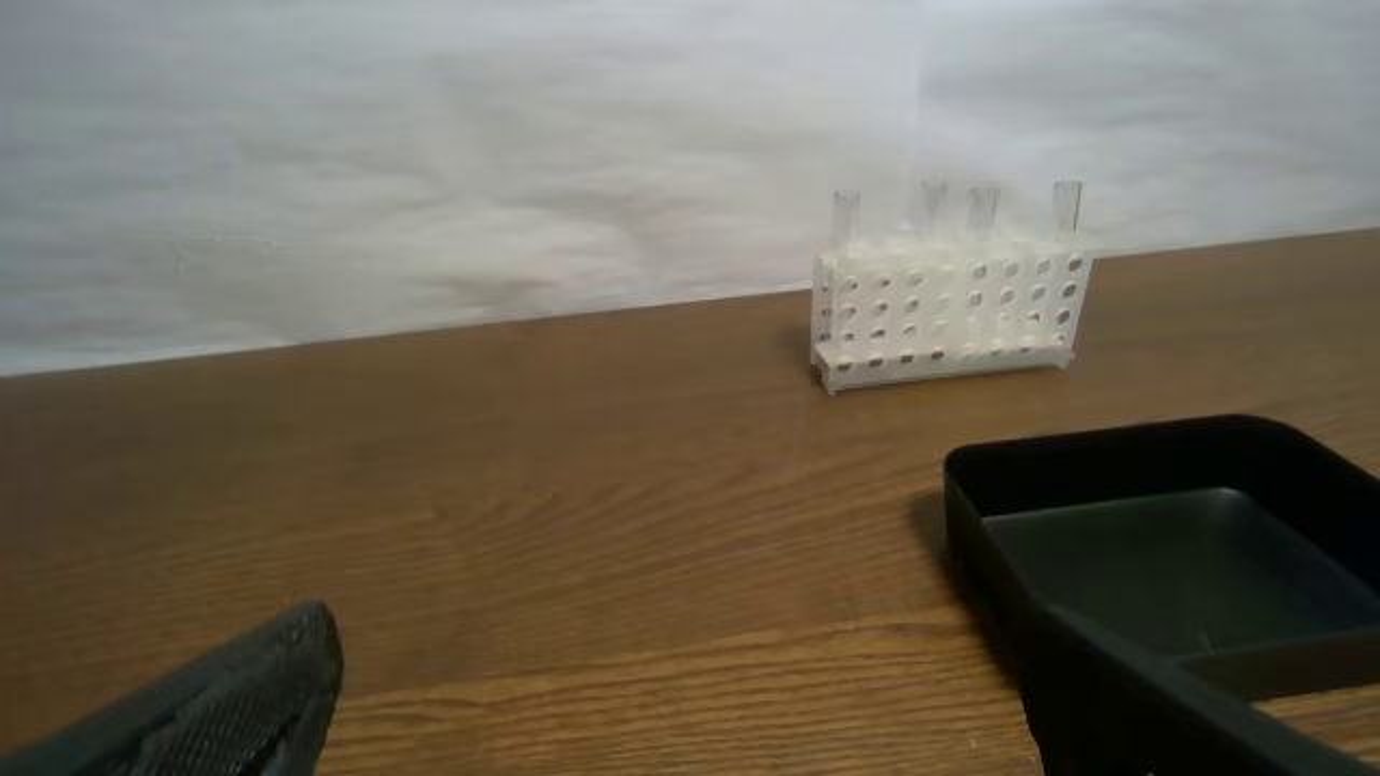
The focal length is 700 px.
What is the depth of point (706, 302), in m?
0.639
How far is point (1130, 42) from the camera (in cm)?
57.2
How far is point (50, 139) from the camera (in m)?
0.511
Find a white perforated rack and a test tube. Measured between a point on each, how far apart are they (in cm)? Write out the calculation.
White perforated rack: at (941, 305), depth ≈ 47.2 cm
Test tube: at (846, 197), depth ≈ 59.7 cm
Difference in the image plane ≈ 11.3 cm
Depth difference = 59.7 − 47.2 = 12.5 cm
Straight-line distance = √(difference in the image plane² + depth difference²) = √(11.3² + 12.5²) = 16.9 cm
